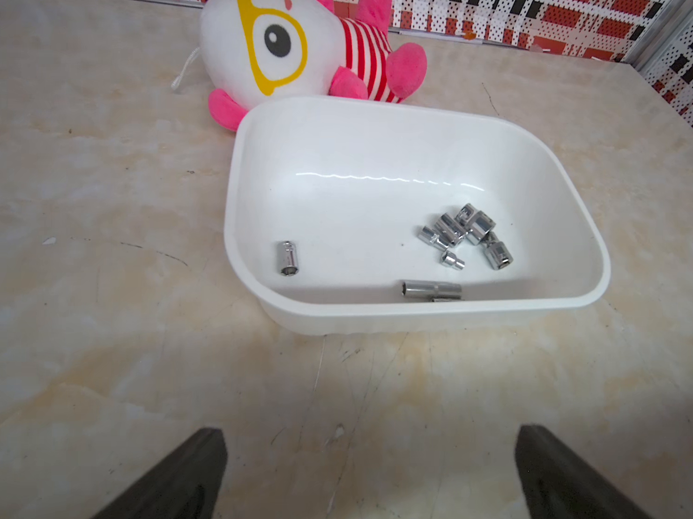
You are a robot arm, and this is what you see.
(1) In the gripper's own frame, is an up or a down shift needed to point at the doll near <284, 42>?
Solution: It's up.
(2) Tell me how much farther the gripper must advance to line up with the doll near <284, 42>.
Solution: The doll near <284, 42>: 23.4cm.
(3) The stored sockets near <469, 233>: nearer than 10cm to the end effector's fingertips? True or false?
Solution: False.
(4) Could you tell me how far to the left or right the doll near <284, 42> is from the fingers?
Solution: About 6.7cm to the left, I think.
